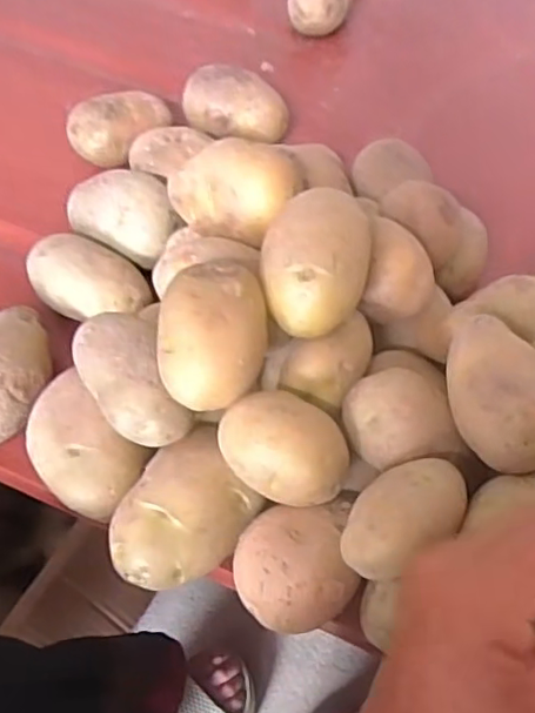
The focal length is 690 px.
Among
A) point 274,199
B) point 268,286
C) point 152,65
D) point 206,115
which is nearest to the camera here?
point 268,286

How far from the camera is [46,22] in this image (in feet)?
2.045

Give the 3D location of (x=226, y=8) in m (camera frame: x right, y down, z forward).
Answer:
(-0.028, -0.275, 0.662)

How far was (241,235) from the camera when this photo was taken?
0.388m

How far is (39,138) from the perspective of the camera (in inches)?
22.08

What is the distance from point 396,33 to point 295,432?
1.451 feet

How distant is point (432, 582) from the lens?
0.669 ft

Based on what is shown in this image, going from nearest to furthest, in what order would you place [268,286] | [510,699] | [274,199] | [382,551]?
[510,699] → [382,551] → [268,286] → [274,199]

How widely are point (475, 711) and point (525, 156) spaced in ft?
1.446

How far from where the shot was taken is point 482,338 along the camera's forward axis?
0.316 metres

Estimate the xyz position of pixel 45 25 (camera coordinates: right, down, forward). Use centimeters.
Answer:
(-16.4, -24.0, 62.1)

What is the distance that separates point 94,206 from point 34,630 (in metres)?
0.309

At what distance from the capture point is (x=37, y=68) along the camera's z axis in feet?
1.937

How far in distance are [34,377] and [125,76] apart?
294 millimetres

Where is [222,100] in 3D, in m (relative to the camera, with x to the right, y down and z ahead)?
(-0.026, -0.165, 0.529)

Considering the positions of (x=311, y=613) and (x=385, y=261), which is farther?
(x=385, y=261)

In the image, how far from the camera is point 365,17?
2.111ft

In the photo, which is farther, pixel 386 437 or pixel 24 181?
pixel 24 181

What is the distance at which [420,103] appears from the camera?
0.575m

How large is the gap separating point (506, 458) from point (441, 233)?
0.503ft

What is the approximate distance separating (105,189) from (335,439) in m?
0.235

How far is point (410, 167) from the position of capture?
0.475m
